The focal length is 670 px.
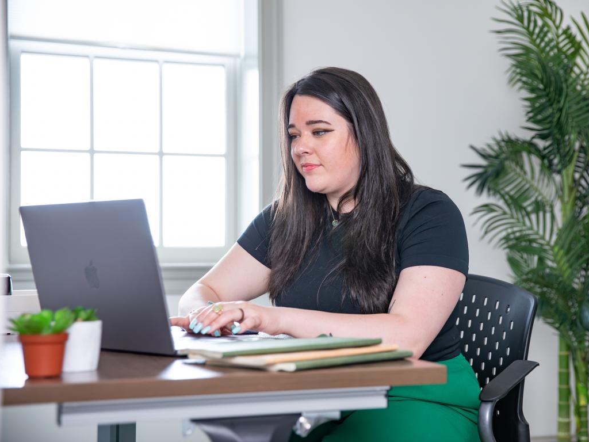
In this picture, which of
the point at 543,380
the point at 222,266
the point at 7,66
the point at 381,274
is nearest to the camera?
the point at 381,274

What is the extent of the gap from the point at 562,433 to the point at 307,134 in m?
2.22

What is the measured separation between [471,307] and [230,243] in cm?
158

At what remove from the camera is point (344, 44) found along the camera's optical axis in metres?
3.19

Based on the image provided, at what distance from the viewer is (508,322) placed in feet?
5.46

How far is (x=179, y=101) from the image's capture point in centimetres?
315

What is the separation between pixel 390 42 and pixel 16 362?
8.52 ft

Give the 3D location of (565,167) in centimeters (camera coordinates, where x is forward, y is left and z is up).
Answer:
(309, -124, 25)

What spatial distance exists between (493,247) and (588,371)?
724mm

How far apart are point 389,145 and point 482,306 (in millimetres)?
498

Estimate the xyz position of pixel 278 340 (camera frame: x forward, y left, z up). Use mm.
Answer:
(1049, 25, -186)

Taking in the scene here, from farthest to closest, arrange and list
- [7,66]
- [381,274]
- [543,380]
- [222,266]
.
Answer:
[543,380], [7,66], [222,266], [381,274]

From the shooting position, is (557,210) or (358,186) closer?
(358,186)

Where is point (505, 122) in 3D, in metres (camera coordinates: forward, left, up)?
(3.47, -1.09, 0.51)

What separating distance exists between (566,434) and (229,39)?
2.46 metres

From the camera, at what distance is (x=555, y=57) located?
9.92ft

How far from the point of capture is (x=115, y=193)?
307 cm

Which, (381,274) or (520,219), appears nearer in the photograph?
(381,274)

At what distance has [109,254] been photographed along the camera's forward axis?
105 cm

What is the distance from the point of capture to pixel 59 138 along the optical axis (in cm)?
299

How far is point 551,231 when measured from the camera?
3.10 m

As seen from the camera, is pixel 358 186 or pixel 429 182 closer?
pixel 358 186

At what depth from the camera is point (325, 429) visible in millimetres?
1478
